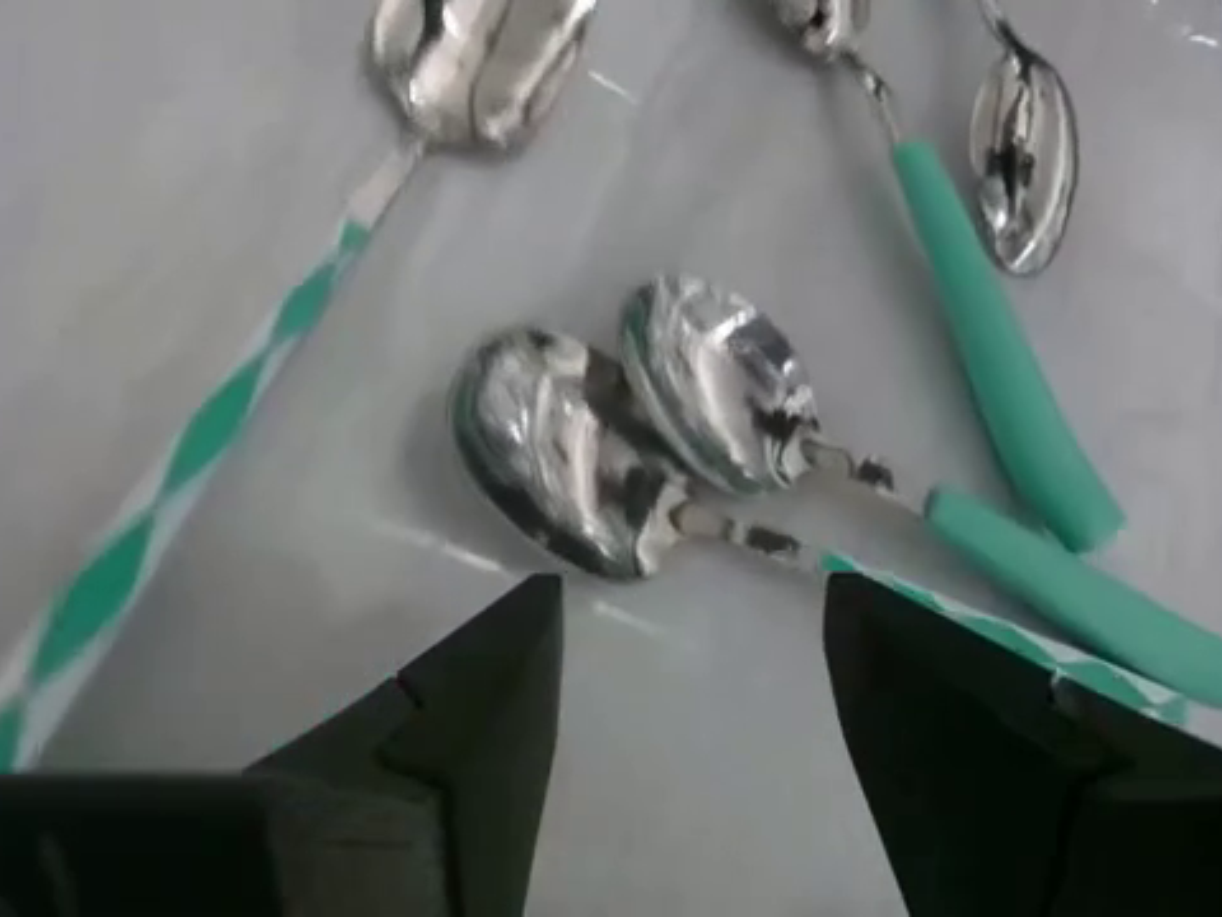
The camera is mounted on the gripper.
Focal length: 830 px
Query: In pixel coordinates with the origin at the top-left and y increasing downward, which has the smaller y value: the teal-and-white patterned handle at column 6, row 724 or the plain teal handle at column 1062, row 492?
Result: The plain teal handle.
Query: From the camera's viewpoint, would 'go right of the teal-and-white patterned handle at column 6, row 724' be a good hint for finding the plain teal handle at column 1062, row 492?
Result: Yes.
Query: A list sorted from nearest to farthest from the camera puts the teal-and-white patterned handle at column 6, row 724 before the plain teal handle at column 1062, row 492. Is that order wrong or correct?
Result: Correct.
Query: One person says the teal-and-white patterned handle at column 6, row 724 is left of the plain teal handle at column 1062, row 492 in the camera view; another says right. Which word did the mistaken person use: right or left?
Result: Right.
